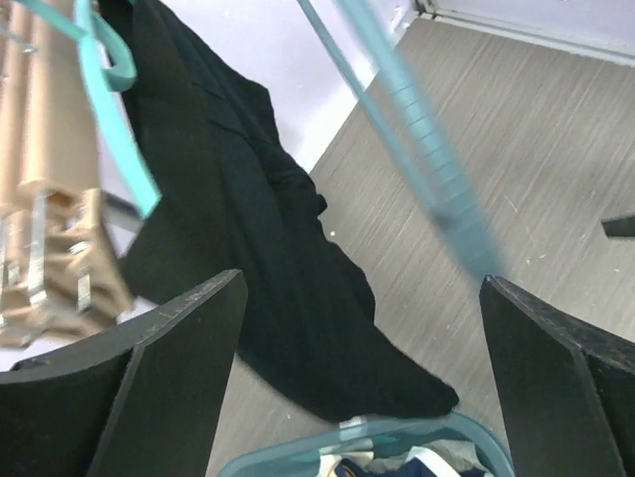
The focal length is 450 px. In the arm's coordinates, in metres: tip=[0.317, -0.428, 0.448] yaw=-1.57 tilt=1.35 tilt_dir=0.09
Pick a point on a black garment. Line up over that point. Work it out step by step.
Black garment: pixel (233, 219)
Spot straight below the gripper: (512, 402)
Gap right in the image ≈ -0.082 m
Gap up in the image ≈ 0.054 m
Image right, in the arm's axes = (cos(yaw), sin(yaw)) = (cos(-1.57), sin(-1.57)) = (0.001, -1.000)
Image up, in the arm's axes = (-sin(yaw), cos(yaw)) = (1.000, 0.001)
Move = gap right × image right + gap up × image up = -0.082 × (0.001, -1.000) + 0.054 × (1.000, 0.001) = (0.054, 0.082) m
New position = tip + move = (0.317, -0.428) + (0.054, 0.082) = (0.371, -0.346) m
Length of the move = √(0.054² + 0.082²) = 0.098 m
Lined up already (within 0.02 m)? 0.098 ≥ 0.02, so no
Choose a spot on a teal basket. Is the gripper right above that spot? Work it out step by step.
Teal basket: pixel (427, 430)
Spot straight below the gripper: (512, 402)
Gap right in the image ≈ -0.086 m
Gap up in the image ≈ -0.030 m
Image right, in the arm's axes = (cos(yaw), sin(yaw)) = (cos(-1.57), sin(-1.57)) = (0.001, -1.000)
Image up, in the arm's axes = (-sin(yaw), cos(yaw)) = (1.000, 0.001)
Move = gap right × image right + gap up × image up = -0.086 × (0.001, -1.000) + (-0.030) × (1.000, 0.001) = (-0.030, 0.086) m
New position = tip + move = (0.317, -0.428) + (-0.030, 0.086) = (0.287, -0.342) m
Length of the move = √((-0.030)² + 0.086²) = 0.091 m
Lined up (within 0.02 m)? 0.091 ≥ 0.02, so no
